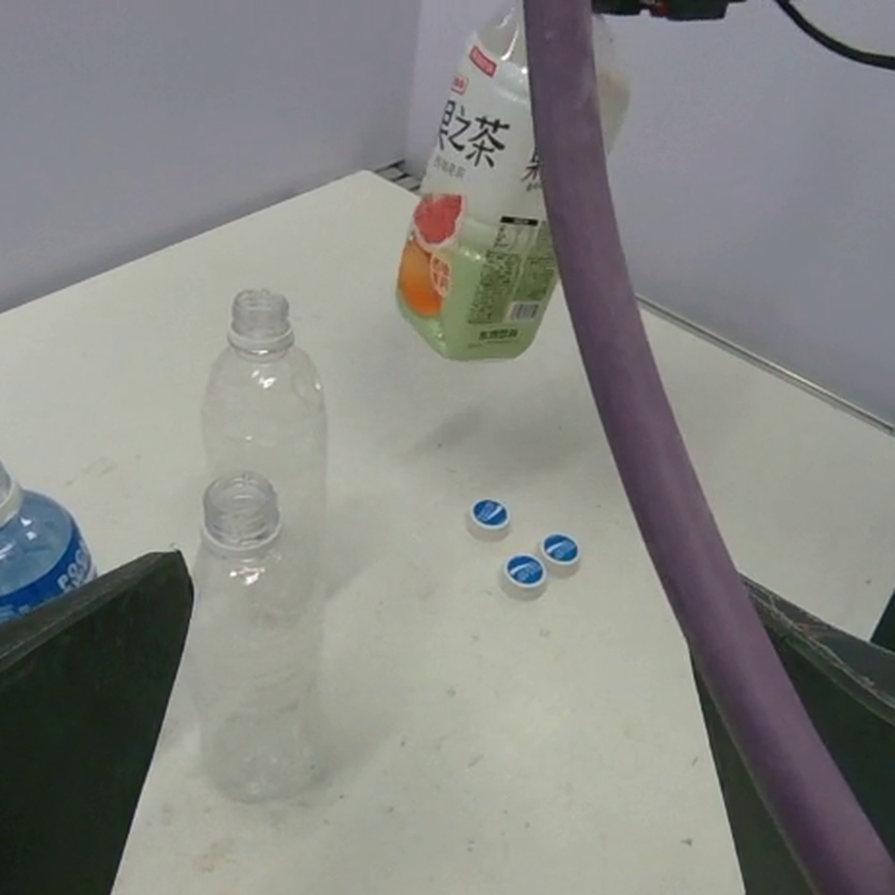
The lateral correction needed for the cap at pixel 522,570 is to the right.
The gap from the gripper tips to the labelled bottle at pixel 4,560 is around 0.240 m.
